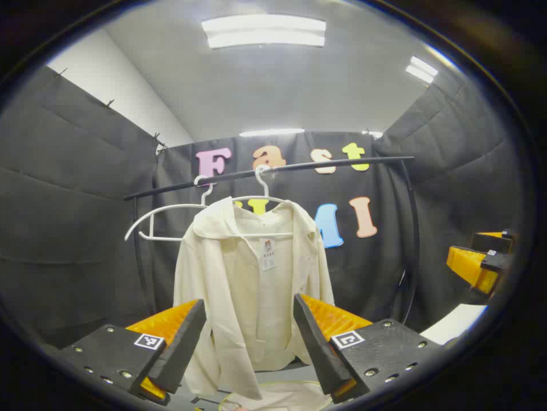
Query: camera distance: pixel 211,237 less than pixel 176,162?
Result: yes
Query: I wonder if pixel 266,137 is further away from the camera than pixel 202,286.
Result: yes
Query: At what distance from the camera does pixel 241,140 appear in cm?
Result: 128.1 cm
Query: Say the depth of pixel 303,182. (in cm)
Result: 114.0 cm
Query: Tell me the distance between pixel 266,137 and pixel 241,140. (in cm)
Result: 19.2 cm
